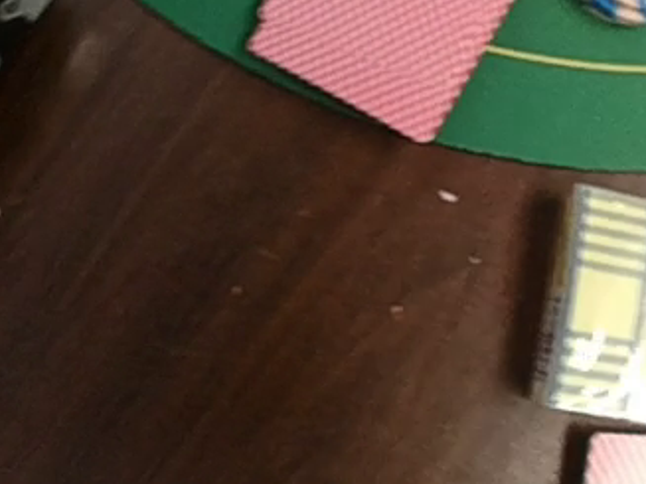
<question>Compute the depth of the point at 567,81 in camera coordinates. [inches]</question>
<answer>Roughly 8.1 in.</answer>
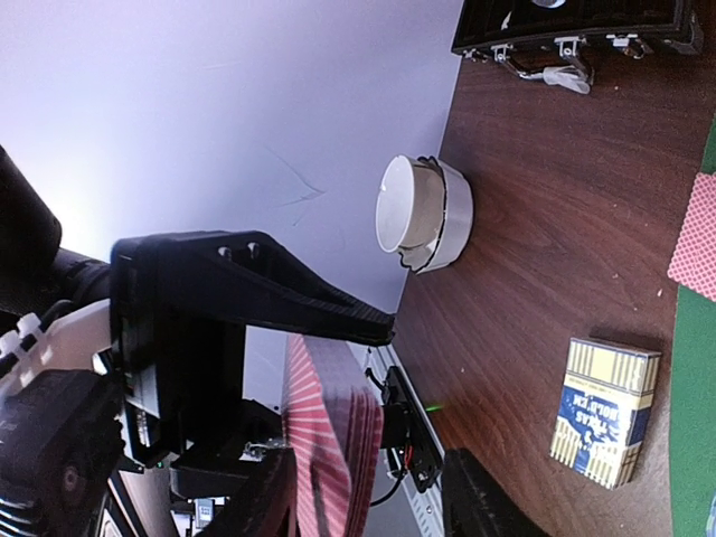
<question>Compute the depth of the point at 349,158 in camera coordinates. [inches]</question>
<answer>Roughly 21.1 in.</answer>
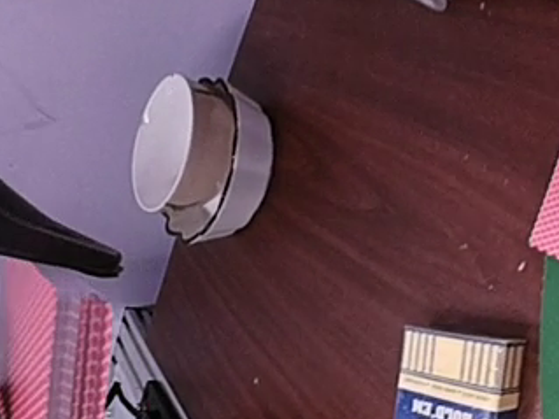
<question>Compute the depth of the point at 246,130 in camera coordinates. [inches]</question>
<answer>Roughly 17.9 in.</answer>
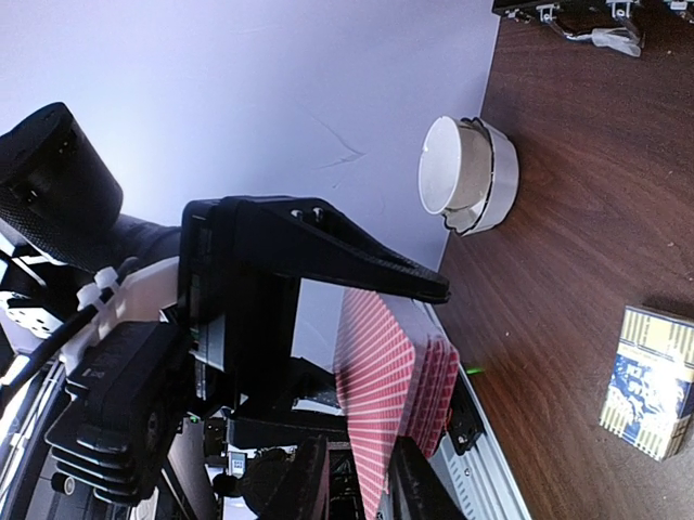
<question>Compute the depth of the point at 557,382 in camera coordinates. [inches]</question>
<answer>Roughly 11.3 in.</answer>
